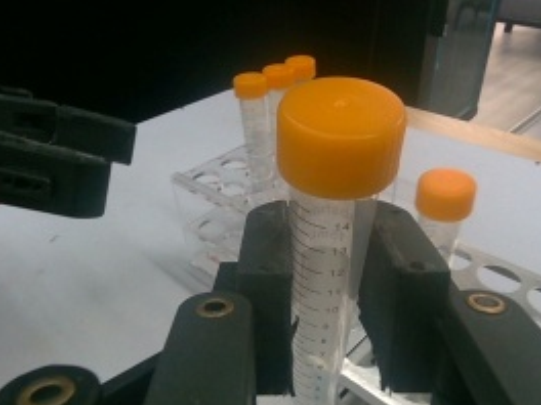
1. Horizontally, relative to the orange-capped tube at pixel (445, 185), is the orange cap at pixel (339, 113) left or right in the picture?
left
2. Does the orange cap at pixel (339, 113) measure narrower than 4 cm?
yes
3. With respect to the orange cap at pixel (339, 113), where is the orange-capped tube in depth from the camera: farther or closer?
farther
